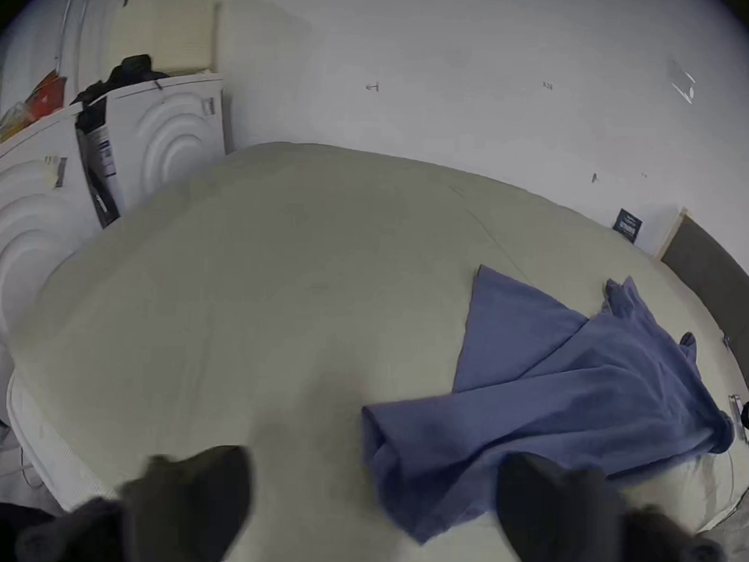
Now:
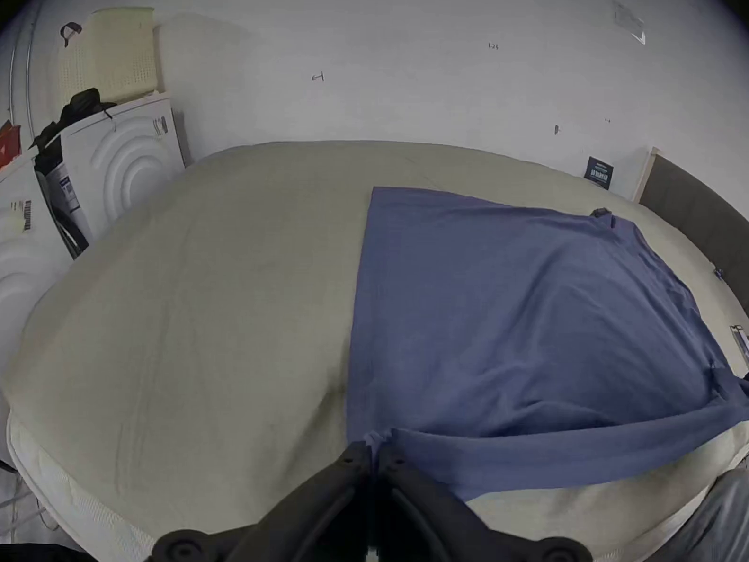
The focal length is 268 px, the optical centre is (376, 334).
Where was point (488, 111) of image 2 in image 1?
[532, 150]
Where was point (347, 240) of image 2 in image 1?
[400, 273]
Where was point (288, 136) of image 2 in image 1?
[334, 140]
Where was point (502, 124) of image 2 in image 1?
[543, 165]
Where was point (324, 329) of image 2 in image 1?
[379, 365]
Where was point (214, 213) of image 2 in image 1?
[261, 213]
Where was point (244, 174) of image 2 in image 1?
[290, 175]
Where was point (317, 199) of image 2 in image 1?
[368, 220]
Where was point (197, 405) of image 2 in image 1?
[245, 423]
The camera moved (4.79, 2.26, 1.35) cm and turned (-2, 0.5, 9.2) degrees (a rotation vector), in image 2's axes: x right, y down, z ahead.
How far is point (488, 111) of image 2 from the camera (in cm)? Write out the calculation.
Match in image 1: (532, 150)
Lens distortion: too large to triangulate
Depth by eye ≈ 73.9 cm
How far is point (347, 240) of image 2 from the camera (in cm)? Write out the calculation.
Match in image 1: (400, 273)
Lens distortion: small
With the camera's turn undone = (400, 273) rotated by (2, -0.5, -9.2) degrees = (387, 260)
Parallax in x = 387 - 347 = 40 px
Pixels from centre = 387 - 376 = 11 px
Depth = (focal length × move right - pixels from centre × move ahead) / parallax = (268 × 4.79 - 11 × 1.35) / 40 = (1283.72 - 14.85) / 40 = 1268.87 / 40 = 31.7 cm
